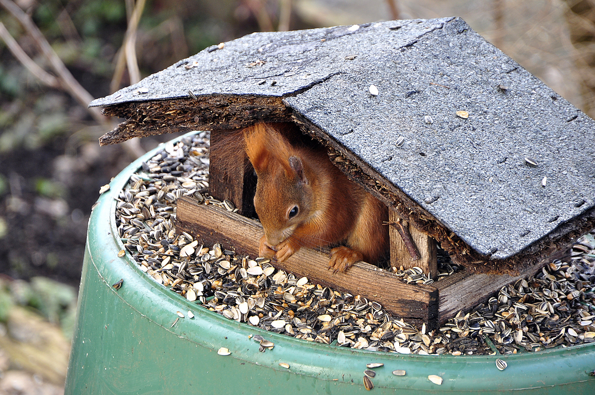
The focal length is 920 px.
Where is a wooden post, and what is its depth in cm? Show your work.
Location: (231, 173)
Endpoints: (214, 130), (247, 216)
Size in pixels = √((247 - 214)² + (216 - 130)²) = 92 px
Actual size ≈ 7.6 cm
Depth = focal length × actual size / size in pixels = 920 × 7.6 / 92 = 76.0 cm
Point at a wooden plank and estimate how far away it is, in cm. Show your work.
Location: (309, 263)
Endpoints: (177, 211), (436, 311)
Size in pixels = √((436 - 177)² + (311 - 211)²) = 278 px
Actual size ≈ 21.5 cm
Depth = focal length × actual size / size in pixels = 920 × 21.5 / 278 = 71.2 cm
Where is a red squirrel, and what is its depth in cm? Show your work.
Location: (311, 202)
Endpoints: (243, 131), (377, 261)
Size in pixels = √((377 - 243)² + (261 - 131)²) = 187 px
Actual size ≈ 14.6 cm
Depth = focal length × actual size / size in pixels = 920 × 14.6 / 187 = 71.8 cm
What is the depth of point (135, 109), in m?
0.679
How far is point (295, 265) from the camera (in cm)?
72.8
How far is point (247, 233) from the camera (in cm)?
74.1
